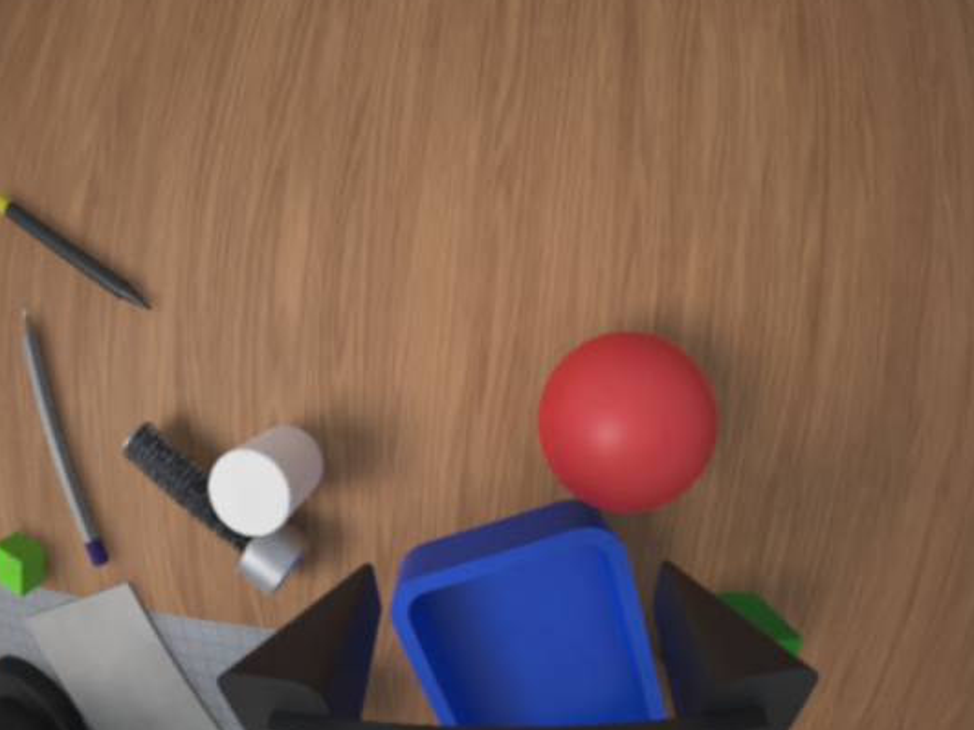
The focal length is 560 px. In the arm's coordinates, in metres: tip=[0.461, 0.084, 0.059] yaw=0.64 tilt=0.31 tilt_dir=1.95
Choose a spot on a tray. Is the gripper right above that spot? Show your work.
Tray: at (527, 622)
Spot straight below the gripper: (496, 481)
Gap right in the picture ≈ 0.013 m
Gap up in the picture ≈ -0.068 m
Picture right, in the arm's axes = (cos(yaw), sin(yaw)) = (cos(0.64), sin(0.64)) = (0.802, 0.597)
Picture up, in the arm's axes = (-sin(yaw), cos(yaw)) = (-0.597, 0.802)
Move = gap right × picture right + gap up × picture up = 0.013 × (0.802, 0.597) + (-0.068) × (-0.597, 0.802) = (0.051, -0.047) m
New position = tip + move = (0.461, 0.084) + (0.051, -0.047) = (0.512, 0.037) m
Length of the move = √(0.051² + (-0.047)²) = 0.069 m
Lined up (within 0.02 m)? 0.069 ≥ 0.02, so no
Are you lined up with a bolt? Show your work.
Bolt: at (191, 492)
Spot straight below the gripper: (496, 481)
Gap right in the picture ≈ -0.128 m
Gap up in the picture ≈ 0.002 m
Picture right, in the arm's axes = (cos(yaw), sin(yaw)) = (cos(0.64), sin(0.64)) = (0.802, 0.597)
Picture up, in the arm's axes = (-sin(yaw), cos(yaw)) = (-0.597, 0.802)
Move = gap right × picture right + gap up × picture up = -0.128 × (0.802, 0.597) + 0.002 × (-0.597, 0.802) = (-0.104, -0.075) m
New position = tip + move = (0.461, 0.084) + (-0.104, -0.075) = (0.357, 0.009) m
Length of the move = √((-0.104)² + (-0.075)²) = 0.128 m
Lined up (within 0.02 m)? 0.128 ≥ 0.02, so no
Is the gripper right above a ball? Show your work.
Ball: at (628, 422)
Spot straight below the gripper: (496, 481)
Gap right in the picture ≈ 0.038 m
Gap up in the picture ≈ 0.036 m
Picture right, in the arm's axes = (cos(yaw), sin(yaw)) = (cos(0.64), sin(0.64)) = (0.802, 0.597)
Picture up, in the arm's axes = (-sin(yaw), cos(yaw)) = (-0.597, 0.802)
Move = gap right × picture right + gap up × picture up = 0.038 × (0.802, 0.597) + 0.036 × (-0.597, 0.802) = (0.009, 0.052) m
New position = tip + move = (0.461, 0.084) + (0.009, 0.052) = (0.470, 0.136) m
Length of the move = √(0.009² + 0.052²) = 0.053 m
Lined up (within 0.02 m)? 0.053 ≥ 0.02, so no
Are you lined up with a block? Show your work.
Block: at (19, 564)
Spot straight below the gripper: (496, 481)
Gap right in the picture ≈ -0.248 m
Gap up in the picture ≈ -0.040 m
Picture right, in the arm's axes = (cos(yaw), sin(yaw)) = (cos(0.64), sin(0.64)) = (0.802, 0.597)
Picture up, in the arm's axes = (-sin(yaw), cos(yaw)) = (-0.597, 0.802)
Move = gap right × picture right + gap up × picture up = -0.248 × (0.802, 0.597) + (-0.040) × (-0.597, 0.802) = (-0.175, -0.180) m
New position = tip + move = (0.461, 0.084) + (-0.175, -0.180) = (0.286, -0.096) m
Length of the move = √((-0.175)² + (-0.180)²) = 0.251 m
Lined up (within 0.02 m)? 0.251 ≥ 0.02, so no
